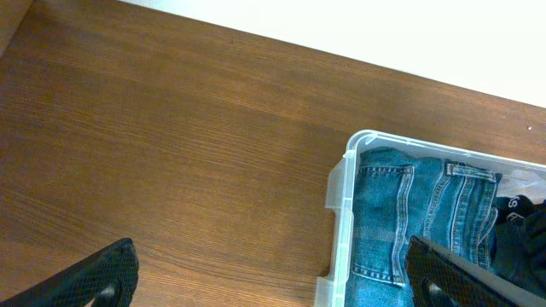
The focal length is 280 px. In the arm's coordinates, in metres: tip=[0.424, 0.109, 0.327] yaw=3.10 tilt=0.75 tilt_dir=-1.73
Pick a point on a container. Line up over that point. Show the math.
Container: at (524, 174)
Spot straight below the gripper: (248, 239)
Gap right in the picture ≈ 0.356 m
Gap up in the picture ≈ 0.085 m
Picture right, in the arm's axes = (cos(yaw), sin(yaw)) = (cos(3.10), sin(3.10)) = (-0.999, 0.042)
Picture up, in the arm's axes = (-sin(yaw), cos(yaw)) = (-0.042, -0.999)
Move = gap right × picture right + gap up × picture up = 0.356 × (-0.999, 0.042) + 0.085 × (-0.042, -0.999) = (-0.359, -0.070) m
Goal = tip + move = (0.424, 0.109) + (-0.359, -0.070) = (0.065, 0.039) m
Distance to move = √((-0.359)² + (-0.070)²) = 0.366 m
Lined up before moving (within 0.02 m)? 0.366 ≥ 0.02, so no
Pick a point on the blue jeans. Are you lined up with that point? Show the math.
Blue jeans: at (425, 196)
Spot straight below the gripper: (248, 239)
Gap right in the picture ≈ 0.214 m
Gap up in the picture ≈ 0.053 m
Picture right, in the arm's axes = (cos(yaw), sin(yaw)) = (cos(3.10), sin(3.10)) = (-0.999, 0.042)
Picture up, in the arm's axes = (-sin(yaw), cos(yaw)) = (-0.042, -0.999)
Move = gap right × picture right + gap up × picture up = 0.214 × (-0.999, 0.042) + 0.053 × (-0.042, -0.999) = (-0.216, -0.044) m
Goal = tip + move = (0.424, 0.109) + (-0.216, -0.044) = (0.208, 0.065) m
Distance to move = √((-0.216)² + (-0.044)²) = 0.220 m
Lined up (within 0.02 m)? 0.220 ≥ 0.02, so no
